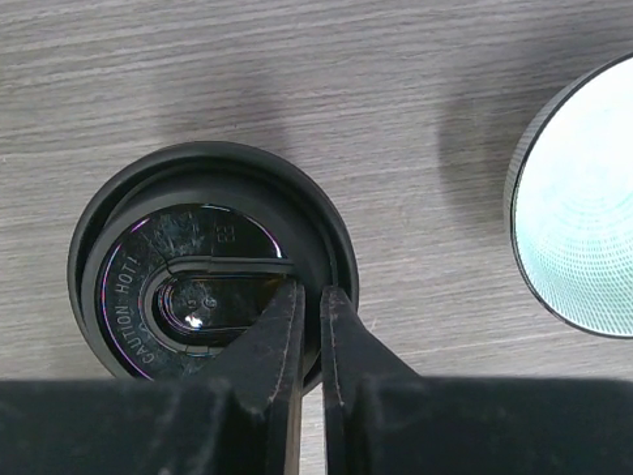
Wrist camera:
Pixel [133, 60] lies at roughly 222 millimeters from the camera.
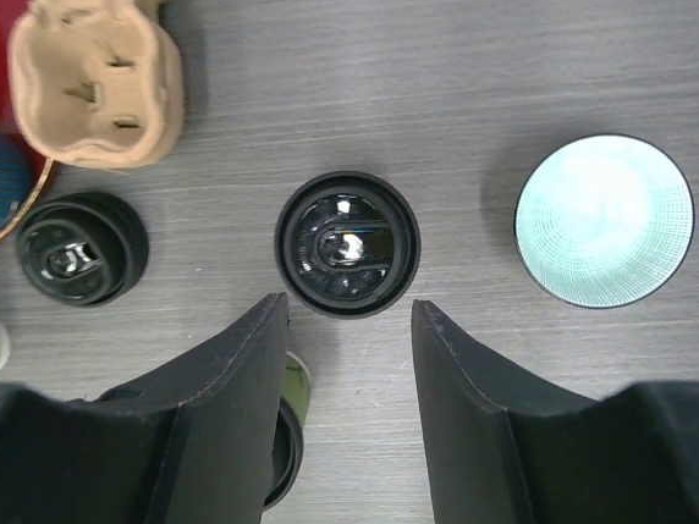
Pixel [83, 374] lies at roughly 418 millimeters from the camera.
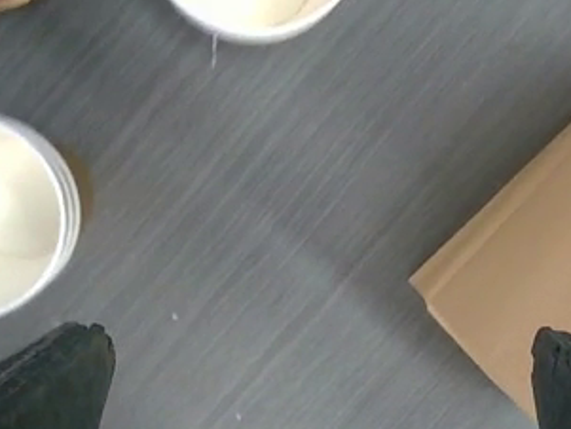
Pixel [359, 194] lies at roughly 441 millimeters from the camera.
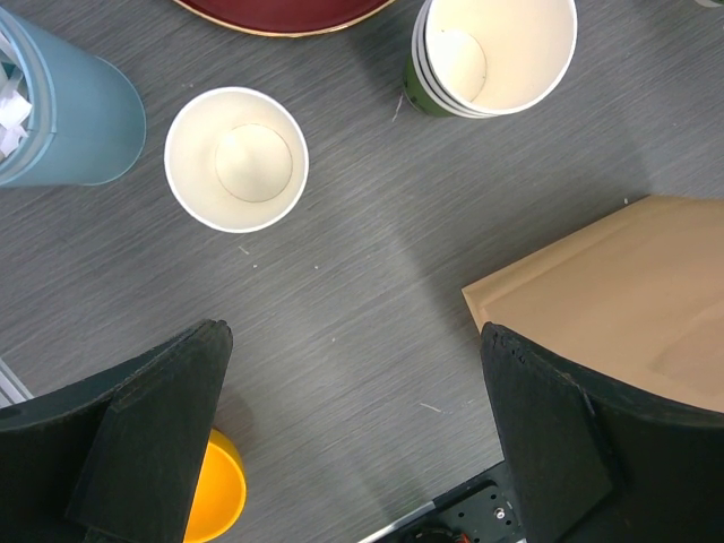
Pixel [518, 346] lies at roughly 116 millimeters from the camera.
